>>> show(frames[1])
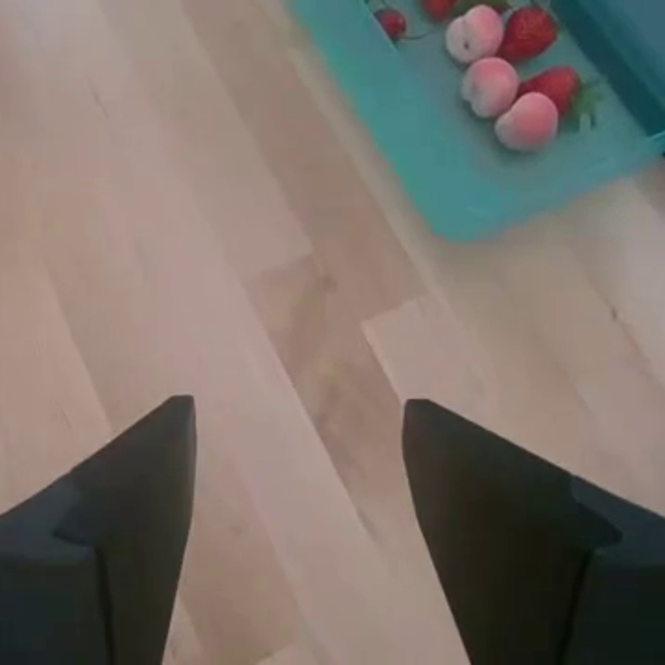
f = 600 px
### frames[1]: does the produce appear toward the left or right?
right

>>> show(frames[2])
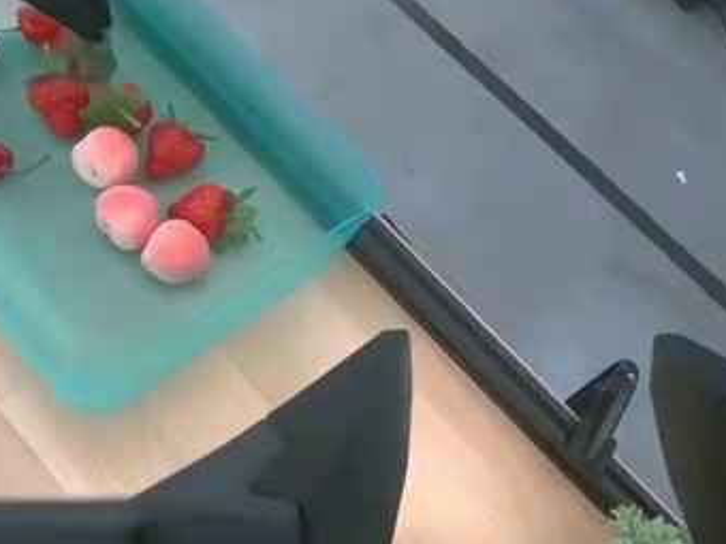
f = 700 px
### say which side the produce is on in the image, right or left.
left

